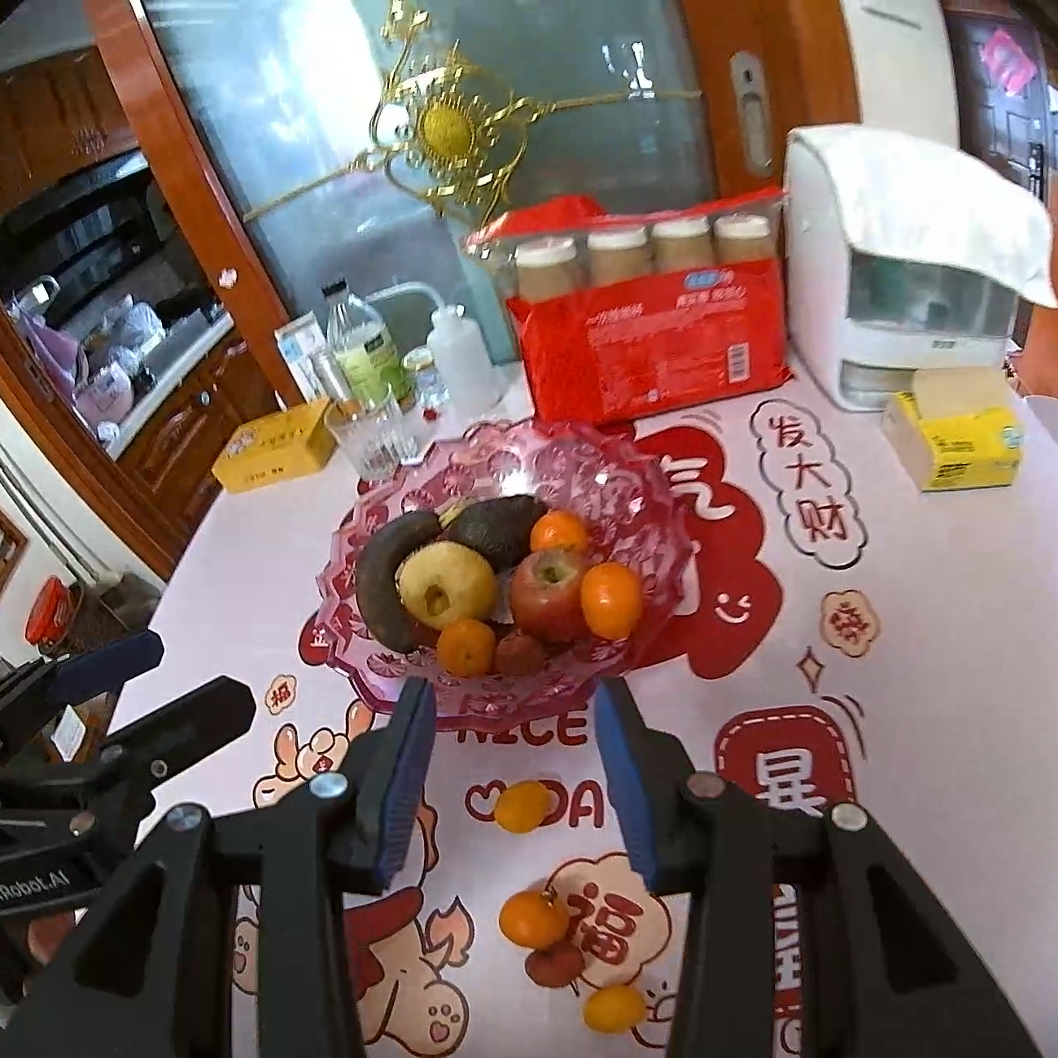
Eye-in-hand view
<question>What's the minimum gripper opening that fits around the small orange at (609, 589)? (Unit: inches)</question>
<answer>1.4 in</answer>
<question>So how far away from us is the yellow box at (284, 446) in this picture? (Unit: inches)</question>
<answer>22.3 in</answer>
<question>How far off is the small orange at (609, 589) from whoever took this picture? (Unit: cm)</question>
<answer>28.0 cm</answer>
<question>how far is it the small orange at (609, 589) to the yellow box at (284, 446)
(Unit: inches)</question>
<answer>18.7 in</answer>
